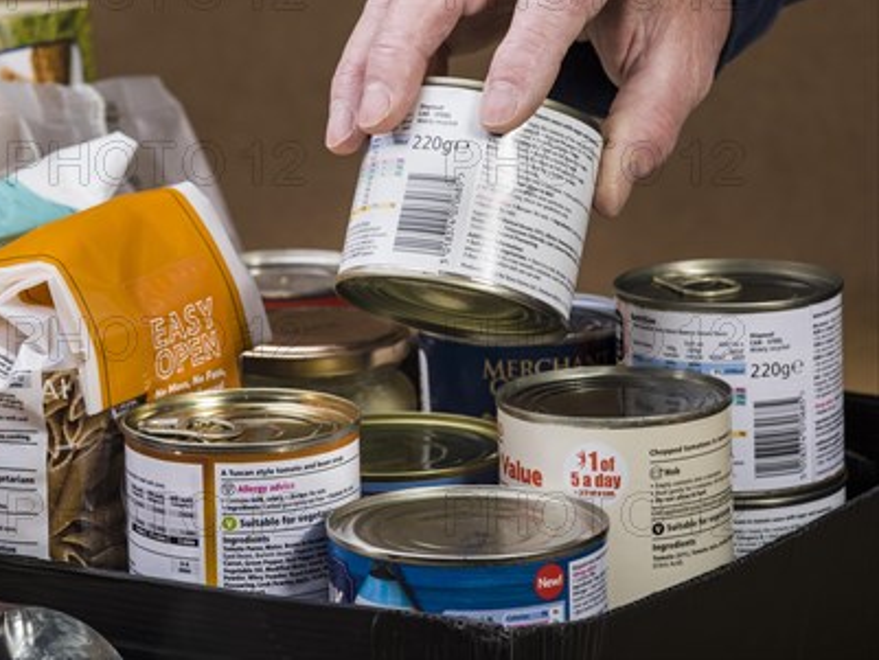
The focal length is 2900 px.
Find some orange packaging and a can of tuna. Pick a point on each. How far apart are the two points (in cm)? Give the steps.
Orange packaging: at (80, 365), depth ≈ 94.7 cm
Can of tuna: at (472, 553), depth ≈ 85.3 cm
Gap in the image plane ≈ 13.0 cm
Depth gap = 94.7 - 85.3 = 9.4 cm
Total distance = √(gap in the image plane² + depth gap²) = √(13.0² + 9.4²) = 16.0 cm
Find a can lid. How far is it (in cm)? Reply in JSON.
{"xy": [465, 525], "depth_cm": 89.1}
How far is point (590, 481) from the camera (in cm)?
90.3
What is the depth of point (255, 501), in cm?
89.8
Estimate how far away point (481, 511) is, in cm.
89.8
